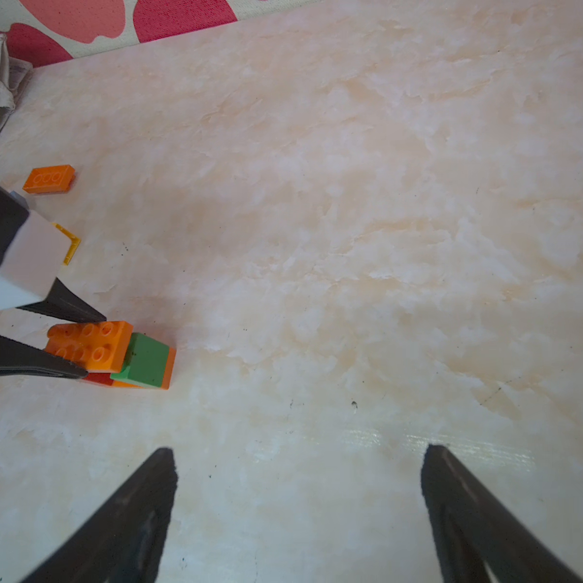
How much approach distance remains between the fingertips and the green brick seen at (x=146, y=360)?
The green brick seen at (x=146, y=360): 13.3cm.
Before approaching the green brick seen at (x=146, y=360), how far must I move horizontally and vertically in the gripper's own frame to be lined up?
Move 11.5cm to the left and 7.3cm down.
